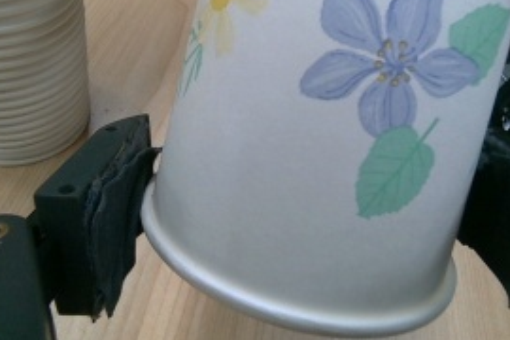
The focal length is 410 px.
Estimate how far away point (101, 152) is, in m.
0.081
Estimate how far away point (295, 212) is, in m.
0.067
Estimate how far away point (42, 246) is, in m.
0.067
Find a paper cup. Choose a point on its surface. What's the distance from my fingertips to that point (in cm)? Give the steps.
Where the fingertips would meet: pixel (289, 163), depth: about 11.4 cm
Paper cup: pixel (359, 4), depth: about 6.0 cm
Ahead = object depth - fingertip depth = 6.0 - 11.4 = -5.4 cm
Right of the fingertips: about 0.6 cm
Down from the fingertips: about -2.7 cm
Distance = sqrt(ahead^2 + right^2 + down^2) = sqrt((-5.4)^2 + 0.6^2 + (-2.7)^2) = 6.1 cm
